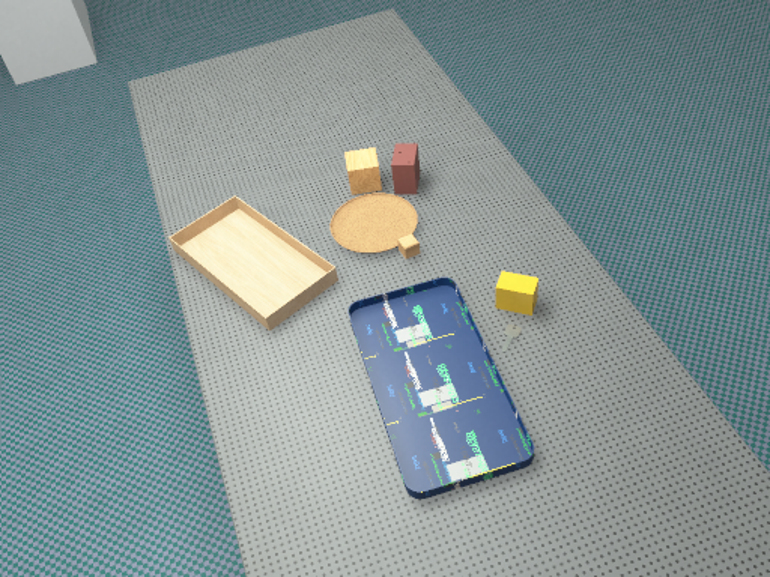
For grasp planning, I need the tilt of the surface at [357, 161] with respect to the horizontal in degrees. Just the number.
1
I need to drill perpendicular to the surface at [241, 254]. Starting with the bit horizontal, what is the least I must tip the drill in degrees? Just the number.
90
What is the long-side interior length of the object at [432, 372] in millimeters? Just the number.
366
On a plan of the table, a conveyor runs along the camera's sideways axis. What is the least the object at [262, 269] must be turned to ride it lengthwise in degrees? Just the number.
46
